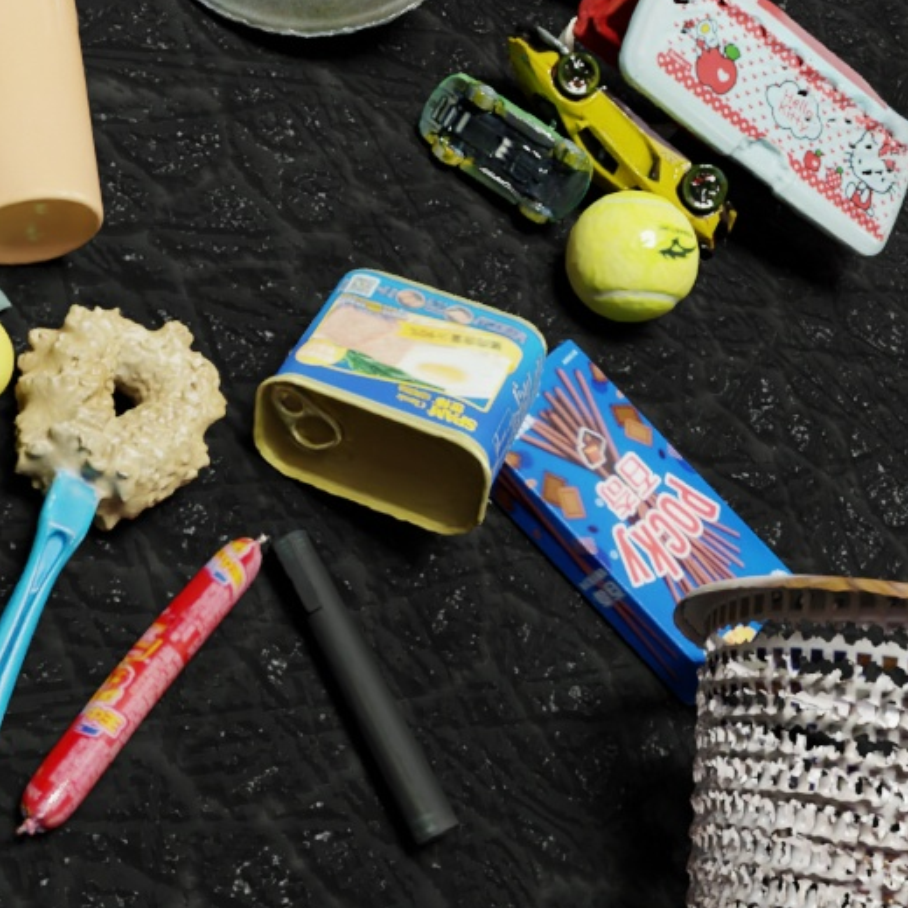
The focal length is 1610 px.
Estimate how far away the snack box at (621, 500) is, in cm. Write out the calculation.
Endpoints: (563, 341), (779, 574)
True size ≈ 14.4 cm
Size in the image = √((779 − 563)² + (574 − 341)²) = 318 px
Distance = focal length × true size ÷ size in the image = 1610 × 14.4 ÷ 318 = 72.9 cm
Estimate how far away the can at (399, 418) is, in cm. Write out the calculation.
Endpoints: (257, 387), (495, 477)
True size ≈ 10.7 cm
Size in the image = √((495 − 257)² + (477 − 387)²) = 254 px
Distance = focal length × true size ÷ size in the image = 1610 × 10.7 ÷ 254 = 67.8 cm
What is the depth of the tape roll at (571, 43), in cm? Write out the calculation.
Endpoints: (564, 25), (665, 138)
True size ≈ 8.6 cm
Size in the image = √((665 − 564)² + (138 − 25)²) = 152 px
Distance = focal length × true size ÷ size in the image = 1610 × 8.6 ÷ 152 = 91.1 cm
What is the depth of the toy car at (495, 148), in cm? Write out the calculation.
Endpoints: (427, 99), (581, 202)
True size ≈ 9.3 cm
Size in the image = √((581 − 427)² + (202 − 99)²) = 185 px
Distance = focal length × true size ÷ size in the image = 1610 × 9.3 ÷ 185 = 80.9 cm
